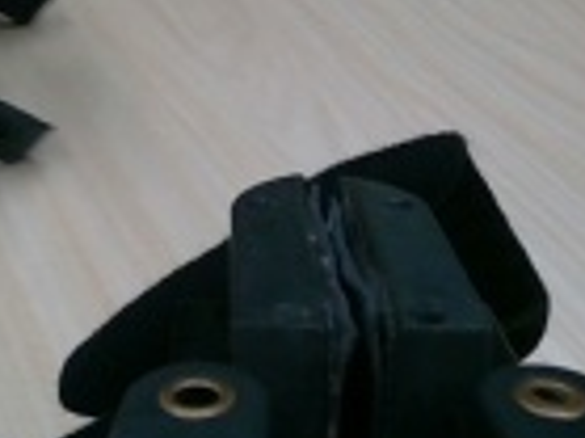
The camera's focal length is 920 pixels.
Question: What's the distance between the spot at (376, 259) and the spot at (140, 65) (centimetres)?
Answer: It comes to 34.2 centimetres.

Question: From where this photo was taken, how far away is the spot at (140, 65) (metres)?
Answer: Approximately 0.414 metres.

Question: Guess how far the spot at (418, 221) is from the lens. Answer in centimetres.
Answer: It's 9.8 centimetres away.

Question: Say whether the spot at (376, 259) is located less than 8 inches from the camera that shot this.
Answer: yes

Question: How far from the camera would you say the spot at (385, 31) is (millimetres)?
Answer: Roughly 430 millimetres from the viewpoint.

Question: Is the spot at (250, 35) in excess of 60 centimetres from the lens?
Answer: no

